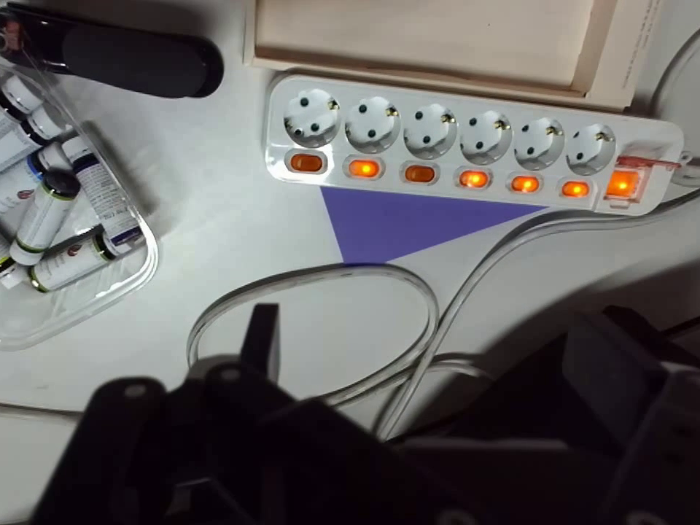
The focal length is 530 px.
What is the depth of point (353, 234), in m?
0.444
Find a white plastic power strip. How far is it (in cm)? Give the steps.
Location: (360, 135)
Edges: (266, 124), (671, 174)
Span in the image = √((671 - 266)² + (174 - 124)²) = 408 px
Actual span ≈ 30.9 cm
Distance from the camera = focal length × actual span / span in the image = 530 × 30.9 / 408 = 40.1 cm
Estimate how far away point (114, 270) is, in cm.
41.4
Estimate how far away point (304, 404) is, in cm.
9.8
